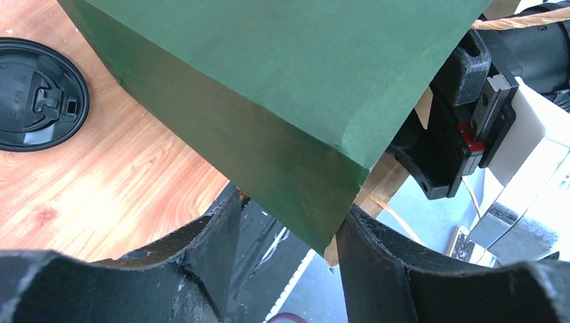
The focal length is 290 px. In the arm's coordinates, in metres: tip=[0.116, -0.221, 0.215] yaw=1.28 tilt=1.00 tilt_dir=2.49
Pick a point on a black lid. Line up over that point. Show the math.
Black lid: pixel (44, 94)
Where the gripper would land: (287, 198)
Error right in the picture ≈ -0.138 m
Error up in the picture ≈ 0.077 m
Picture right, in the arm's axes = (cos(yaw), sin(yaw)) = (cos(1.28), sin(1.28)) = (0.287, 0.958)
Picture up, in the arm's axes = (-sin(yaw), cos(yaw)) = (-0.958, 0.287)
Move = error right · picture right + error up · picture up = -0.138 · (0.287, 0.958) + 0.077 · (-0.958, 0.287) = (-0.113, -0.110) m
New position = tip + move = (0.116, -0.221) + (-0.113, -0.110) = (0.003, -0.331) m
Distance to move = √((-0.113)² + (-0.110)²) = 0.158 m
Lined up already (within 0.02 m)? 0.158 ≥ 0.02, so no
